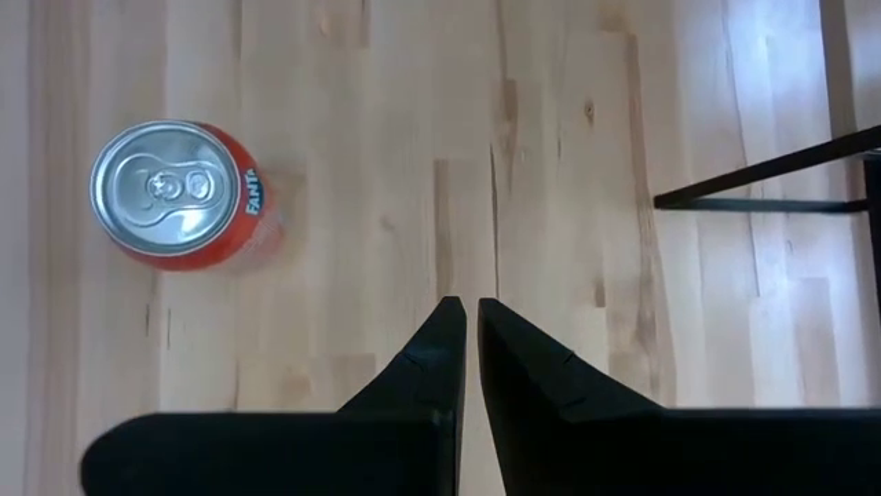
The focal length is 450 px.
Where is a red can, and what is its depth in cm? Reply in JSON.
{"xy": [185, 205], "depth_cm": 17.4}
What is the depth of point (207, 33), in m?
0.298
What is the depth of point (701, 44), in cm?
38.0
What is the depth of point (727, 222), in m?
0.369
